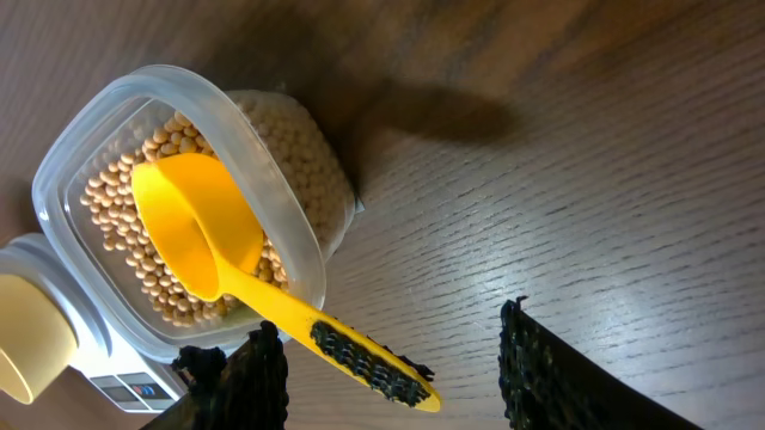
### Depth of the yellow scoop near 197,216 from the viewer?
14.5 cm

### Find the gripper displacement, left-right and up-down in the camera view, that aligns it with the yellow scoop near 197,216.
left: 6.8 cm, then up: 0.9 cm

### Still short of the pale yellow bowl near 38,342 after the jaws advance 9.5 cm straight ahead?
yep

### Tell me the sideways distance I'd have to cover to line up with the pale yellow bowl near 38,342.
left: 27.8 cm

